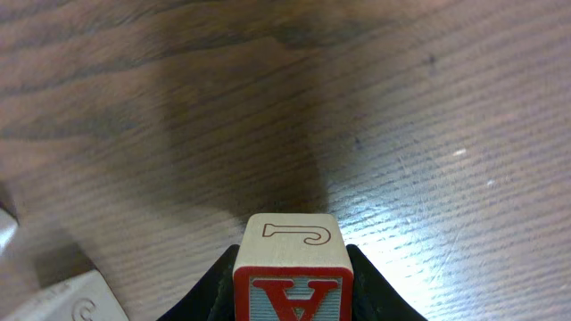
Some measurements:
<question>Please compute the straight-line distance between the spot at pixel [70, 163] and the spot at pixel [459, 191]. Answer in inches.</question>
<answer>5.9 inches</answer>
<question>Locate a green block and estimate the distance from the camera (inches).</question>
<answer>I can't see the green block here.</answer>
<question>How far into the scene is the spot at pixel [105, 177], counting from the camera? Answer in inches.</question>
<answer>4.4 inches</answer>
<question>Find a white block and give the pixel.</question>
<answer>[77, 303]</answer>
